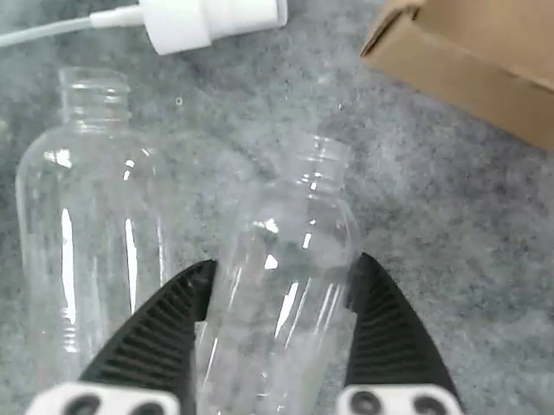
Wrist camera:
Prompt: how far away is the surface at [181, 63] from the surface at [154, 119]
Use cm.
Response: 2.1

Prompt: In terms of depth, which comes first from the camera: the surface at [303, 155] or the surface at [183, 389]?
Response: surface at [183, 389]

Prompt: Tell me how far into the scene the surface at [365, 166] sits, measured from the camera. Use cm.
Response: 13.2

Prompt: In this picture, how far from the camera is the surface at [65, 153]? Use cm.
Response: 13.7

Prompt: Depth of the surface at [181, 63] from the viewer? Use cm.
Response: 13.0

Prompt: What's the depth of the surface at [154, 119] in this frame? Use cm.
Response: 13.4

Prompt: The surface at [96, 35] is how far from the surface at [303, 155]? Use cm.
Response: 7.9

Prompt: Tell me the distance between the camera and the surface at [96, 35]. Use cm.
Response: 12.9

